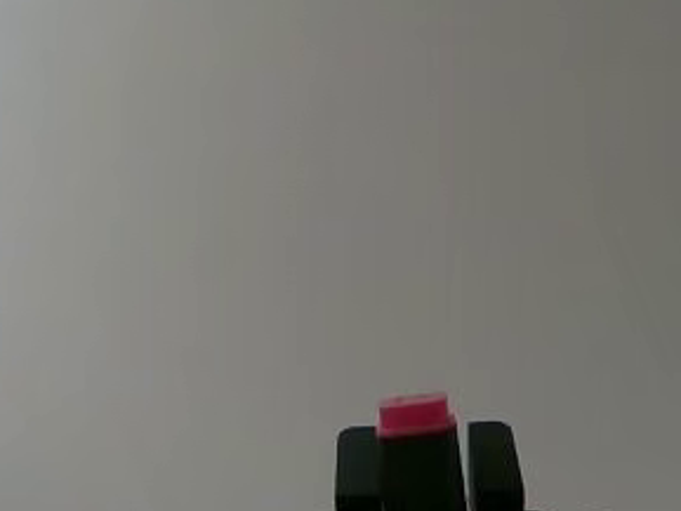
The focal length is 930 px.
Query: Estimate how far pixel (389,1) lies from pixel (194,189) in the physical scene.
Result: 5.6 inches
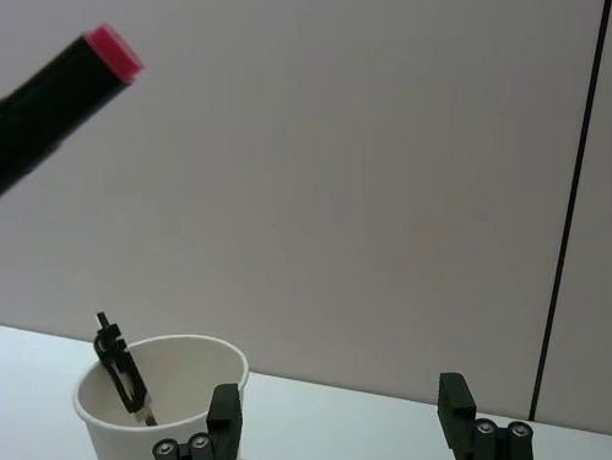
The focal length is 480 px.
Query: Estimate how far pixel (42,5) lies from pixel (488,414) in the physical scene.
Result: 20.1 inches
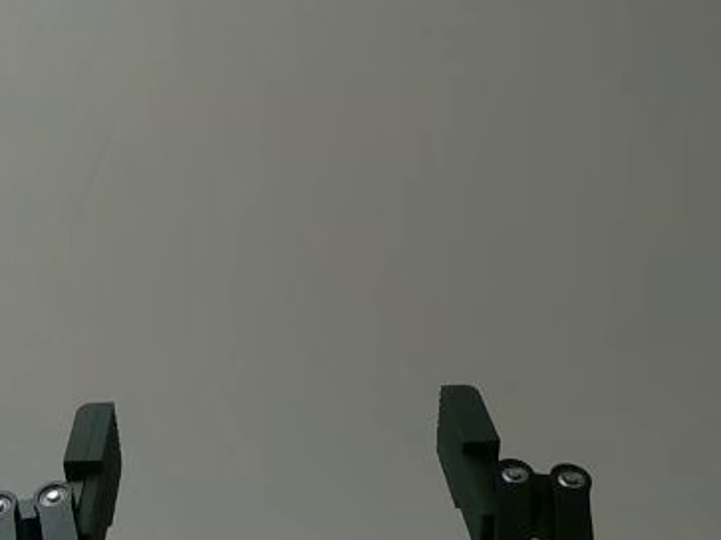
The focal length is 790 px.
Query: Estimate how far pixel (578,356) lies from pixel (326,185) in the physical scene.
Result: 4.5 inches
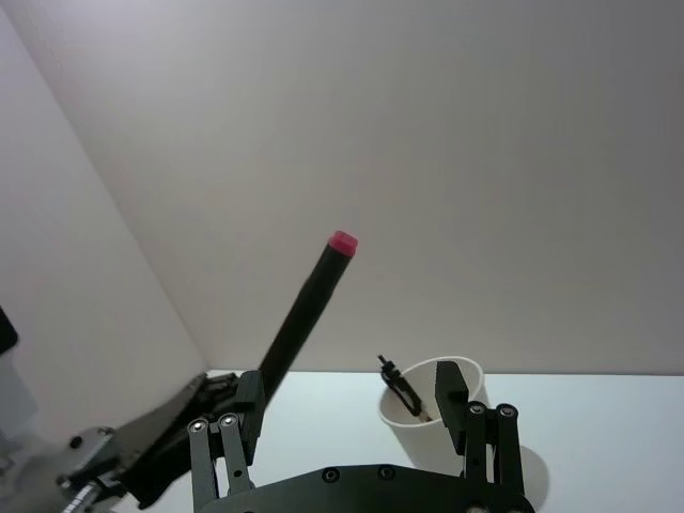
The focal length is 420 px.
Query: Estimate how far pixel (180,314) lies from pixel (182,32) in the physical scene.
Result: 24.7 inches
